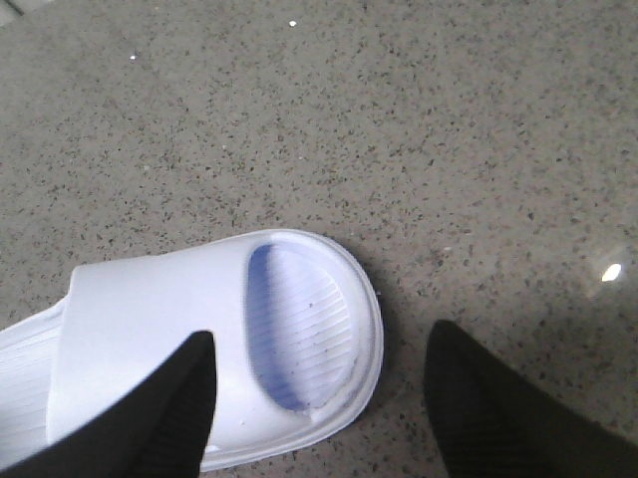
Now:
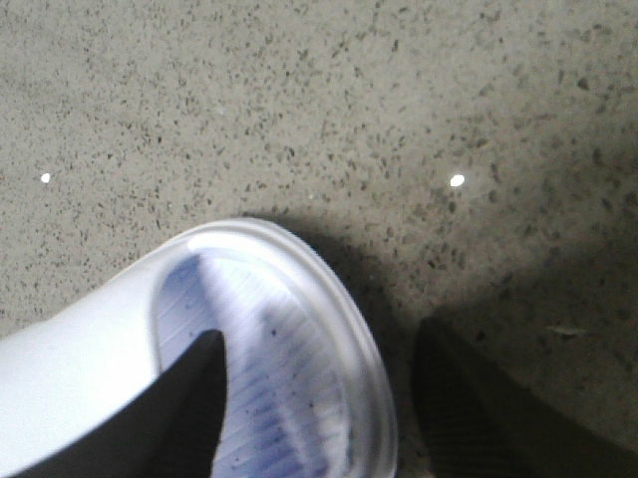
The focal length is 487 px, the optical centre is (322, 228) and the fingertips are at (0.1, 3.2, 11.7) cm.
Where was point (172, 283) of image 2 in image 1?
[255, 256]
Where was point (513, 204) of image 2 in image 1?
[476, 270]
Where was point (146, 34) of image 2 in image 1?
[262, 99]
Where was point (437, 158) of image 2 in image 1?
[438, 233]
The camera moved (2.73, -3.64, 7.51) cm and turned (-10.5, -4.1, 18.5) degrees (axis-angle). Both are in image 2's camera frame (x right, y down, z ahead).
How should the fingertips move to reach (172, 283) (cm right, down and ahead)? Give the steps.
Same point in image 1: (255, 256)
Lens distortion: small
Corrected for the turn = (255, 256) rotated by (10.5, 4.1, -18.5) degrees = (288, 182)
Disparity in x = 288 - 172 = 116 px
Pixels from centre = 288 - 322 = -34 px
Depth = (focal length * move right - pixels from centre * move ahead) / disparity = (487 * 2.73 - (-34) * 7.51) / 116 = (1329.51 - (-255.34)) / 116 = 1584.85 / 116 = 13.7 cm
Right of the camera = (x - centre x) * depth / focal length = (172 - 322) * 13.7 / 487 = -4.2 cm
Down from the camera = (y - centre y) * depth / focal length = (283 - 228) * 13.7 / 487 = 1.5 cm
From the fingertips = (right, down, depth) - fingertips = (-4.2, 1.5, 13.7) - (0.1, 3.2, 11.7) = (-4.3, -1.7, 2.0) cm
Would the fingertips close on that exact spot? no
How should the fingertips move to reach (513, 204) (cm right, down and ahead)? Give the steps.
Same point in image 1: (476, 270)
Lens distortion: small
Corrected for the turn = (476, 270) rotated by (10.5, 4.1, -18.5) degrees = (508, 123)
Disparity in y = 123 - 204 = -81 px
Pixels from centre = 123 - 228 = -105 px
Depth = (focal length * move down - pixels from centre * move ahead) / disparity = (487 * (-3.64) - (-105) * 7.51) / (-81) = (-1772.68 - (-788.55)) / (-81) = -984.13 / (-81) = 12.1 cm
Right of the camera = (x - centre x) * depth / focal length = (513 - 322) * 12.1 / 487 = 4.7 cm
Down from the camera = (y - centre y) * depth / focal length = (204 - 228) * 12.1 / 487 = -0.6 cm
From the fingertips = (right, down, depth) - fingertips = (4.7, -0.6, 12.1) - (0.1, 3.2, 11.7) = (4.6, -3.8, 0.4) cm
Would the fingertips close on that exact spot? no
